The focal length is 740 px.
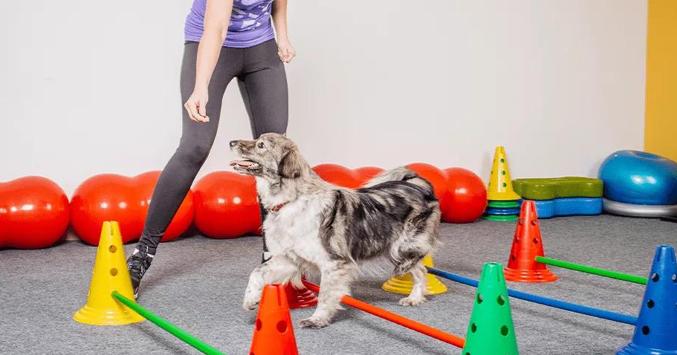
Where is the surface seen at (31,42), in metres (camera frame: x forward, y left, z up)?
(4.42, 1.84, 0.81)

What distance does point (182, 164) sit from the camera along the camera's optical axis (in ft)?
9.86

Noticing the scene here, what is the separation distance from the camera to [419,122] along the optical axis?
571 centimetres

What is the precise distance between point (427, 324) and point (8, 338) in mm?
1438

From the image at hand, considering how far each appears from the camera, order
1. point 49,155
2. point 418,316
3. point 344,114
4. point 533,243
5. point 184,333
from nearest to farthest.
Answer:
point 184,333
point 418,316
point 533,243
point 49,155
point 344,114

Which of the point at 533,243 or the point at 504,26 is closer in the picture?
the point at 533,243

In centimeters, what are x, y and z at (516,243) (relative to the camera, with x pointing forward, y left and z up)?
(350, -83, -31)

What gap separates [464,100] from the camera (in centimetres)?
587

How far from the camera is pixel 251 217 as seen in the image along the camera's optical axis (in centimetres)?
455

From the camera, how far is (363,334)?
2.53m

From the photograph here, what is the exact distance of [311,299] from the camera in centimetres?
301

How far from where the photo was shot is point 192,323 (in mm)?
2672

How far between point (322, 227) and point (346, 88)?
9.01ft

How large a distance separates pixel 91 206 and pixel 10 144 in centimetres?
71

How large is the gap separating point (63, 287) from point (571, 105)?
456 cm

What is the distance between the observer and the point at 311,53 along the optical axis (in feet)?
17.0

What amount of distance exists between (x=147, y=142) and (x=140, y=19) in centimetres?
78

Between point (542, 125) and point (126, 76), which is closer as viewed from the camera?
point (126, 76)

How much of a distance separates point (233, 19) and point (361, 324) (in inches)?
52.9

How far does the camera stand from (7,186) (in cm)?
413

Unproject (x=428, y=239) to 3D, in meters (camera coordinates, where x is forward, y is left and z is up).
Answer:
(3.08, -0.37, -0.26)

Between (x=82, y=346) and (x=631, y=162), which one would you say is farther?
(x=631, y=162)

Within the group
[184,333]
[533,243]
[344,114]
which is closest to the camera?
[184,333]
